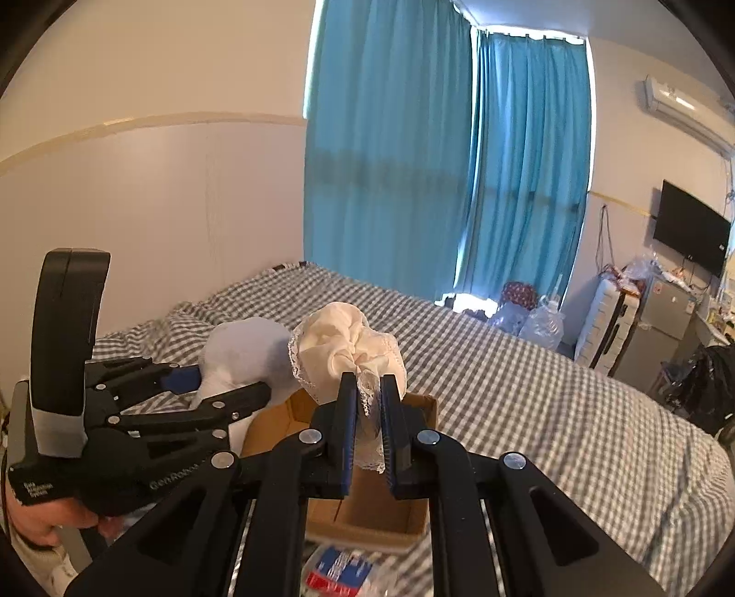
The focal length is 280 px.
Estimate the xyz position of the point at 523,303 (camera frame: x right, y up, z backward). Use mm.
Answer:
(1105, 31, -1784)

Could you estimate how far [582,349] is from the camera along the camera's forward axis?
133.2 cm

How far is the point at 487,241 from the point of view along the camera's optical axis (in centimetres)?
197.7

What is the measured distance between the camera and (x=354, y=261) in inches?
47.56

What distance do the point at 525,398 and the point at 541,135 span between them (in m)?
1.955

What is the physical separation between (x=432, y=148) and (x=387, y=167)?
41.7cm

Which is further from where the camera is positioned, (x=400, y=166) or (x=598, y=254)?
(x=598, y=254)

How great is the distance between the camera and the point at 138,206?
1.451 feet

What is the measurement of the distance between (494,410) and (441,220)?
1.486 meters

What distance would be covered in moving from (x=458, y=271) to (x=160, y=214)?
2087mm

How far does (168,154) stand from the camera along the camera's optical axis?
450mm

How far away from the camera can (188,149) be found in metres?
0.483

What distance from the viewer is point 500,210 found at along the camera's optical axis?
72.22 inches

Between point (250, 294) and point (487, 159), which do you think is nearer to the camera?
point (250, 294)

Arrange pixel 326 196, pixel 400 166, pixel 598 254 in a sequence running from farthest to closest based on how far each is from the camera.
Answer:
pixel 598 254
pixel 400 166
pixel 326 196

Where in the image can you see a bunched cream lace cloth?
(344,349)

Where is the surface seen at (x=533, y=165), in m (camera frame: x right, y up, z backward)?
(1.176, 1.012, -1.571)

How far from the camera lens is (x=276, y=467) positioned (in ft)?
0.204
